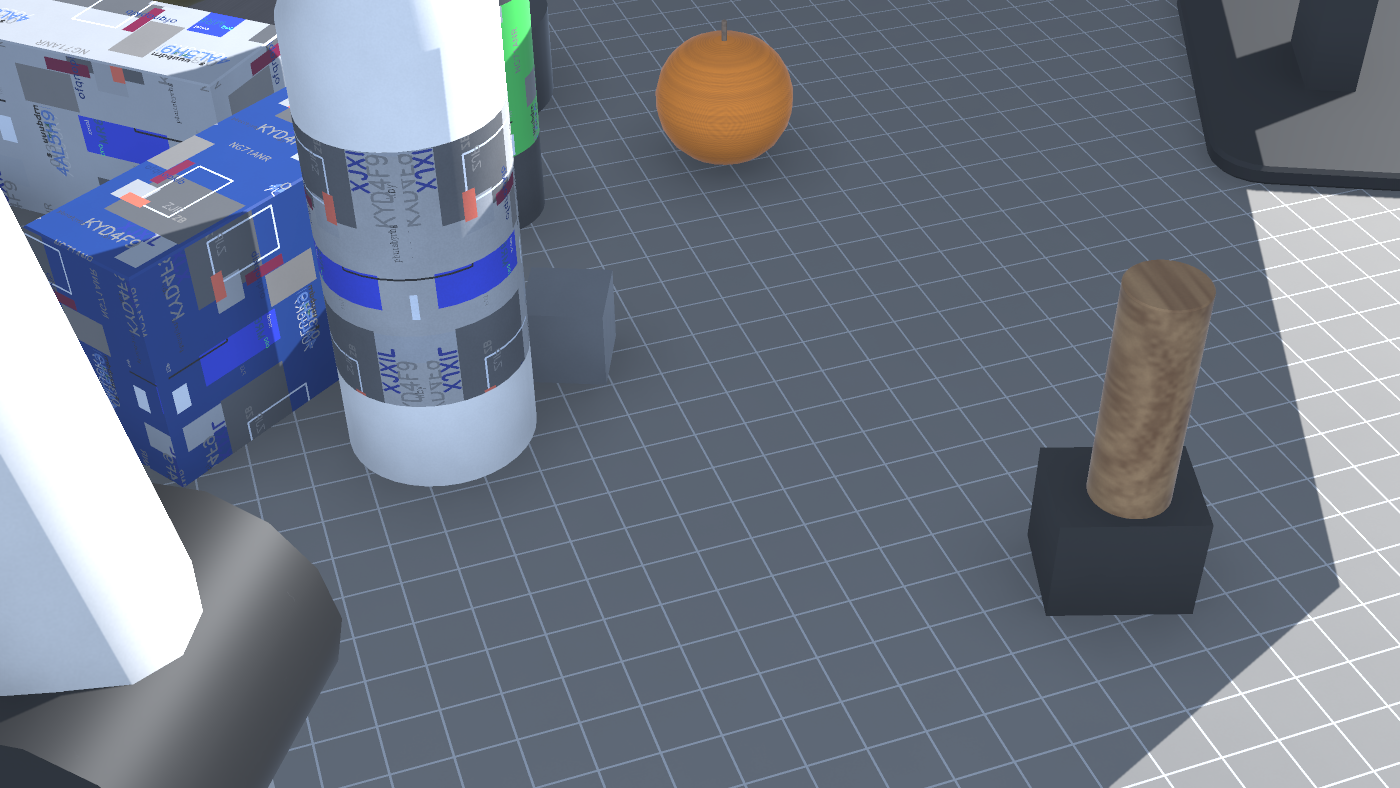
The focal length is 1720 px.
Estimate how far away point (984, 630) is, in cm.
60.8
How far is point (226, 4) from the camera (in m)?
0.929
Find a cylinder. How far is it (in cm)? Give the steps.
Position in the image: (1149, 387)
Edge pixels: (1104, 379), (1192, 398)
Apparent span = sqrt((1192 - 1104)**2 + (398 - 379)**2) = 90 px
Actual span ~ 2.9 cm
Depth = focal length * actual span / apparent span = 1720 * 2.9 / 90 = 55.4 cm
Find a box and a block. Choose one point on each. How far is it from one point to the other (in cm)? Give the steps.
Box: at (197, 290), depth ~ 63.9 cm
Block: at (571, 324), depth ~ 70.2 cm
Difference across the image ~ 13.5 cm
Depth difference = 70.2 - 63.9 = 6.3 cm
Distance = sqrt(difference across the image**2 + depth difference**2) = sqrt(13.5**2 + 6.3**2) = 14.9 cm
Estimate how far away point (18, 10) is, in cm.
79.3
